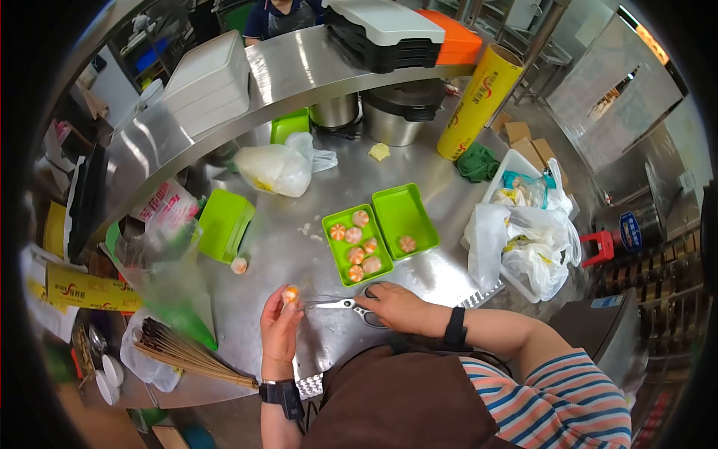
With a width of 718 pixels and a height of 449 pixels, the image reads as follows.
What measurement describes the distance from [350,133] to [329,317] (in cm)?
53.9

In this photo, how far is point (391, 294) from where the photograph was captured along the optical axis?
0.428 meters

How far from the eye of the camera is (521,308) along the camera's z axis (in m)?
1.280

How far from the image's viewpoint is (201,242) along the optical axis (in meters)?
0.445

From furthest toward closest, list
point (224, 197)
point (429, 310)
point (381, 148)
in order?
point (381, 148) > point (224, 197) > point (429, 310)

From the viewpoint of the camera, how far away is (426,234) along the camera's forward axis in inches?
21.12

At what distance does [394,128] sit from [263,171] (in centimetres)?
36.6

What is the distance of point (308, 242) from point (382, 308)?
23.6cm

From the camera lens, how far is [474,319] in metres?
0.326

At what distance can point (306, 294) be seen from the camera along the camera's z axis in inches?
19.93

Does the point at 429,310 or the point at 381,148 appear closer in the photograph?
the point at 429,310

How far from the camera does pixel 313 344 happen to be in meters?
0.498

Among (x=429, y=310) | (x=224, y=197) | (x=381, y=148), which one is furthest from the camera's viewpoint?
(x=381, y=148)

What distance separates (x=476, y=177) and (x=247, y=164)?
0.608 metres

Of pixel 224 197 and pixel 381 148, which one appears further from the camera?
pixel 381 148

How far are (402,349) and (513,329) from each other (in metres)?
0.184

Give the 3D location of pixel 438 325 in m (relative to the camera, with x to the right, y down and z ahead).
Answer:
(0.114, 0.147, 0.355)

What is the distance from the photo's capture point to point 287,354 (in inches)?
13.84

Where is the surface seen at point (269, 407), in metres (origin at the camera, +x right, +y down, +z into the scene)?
(-0.169, 0.285, 0.280)

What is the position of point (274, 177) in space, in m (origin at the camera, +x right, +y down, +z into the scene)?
(-0.211, -0.133, 0.465)

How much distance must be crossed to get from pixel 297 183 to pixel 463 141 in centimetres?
43.6

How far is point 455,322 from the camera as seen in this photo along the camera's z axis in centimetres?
34.5

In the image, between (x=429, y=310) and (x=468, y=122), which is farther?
(x=468, y=122)
